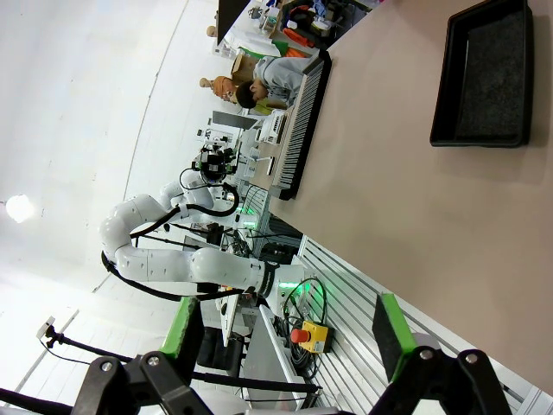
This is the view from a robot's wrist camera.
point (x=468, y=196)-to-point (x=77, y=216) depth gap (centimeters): 431
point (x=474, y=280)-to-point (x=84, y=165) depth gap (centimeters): 420
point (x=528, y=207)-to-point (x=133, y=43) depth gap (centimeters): 400
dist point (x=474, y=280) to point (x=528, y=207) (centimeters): 9
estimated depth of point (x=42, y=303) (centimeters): 322
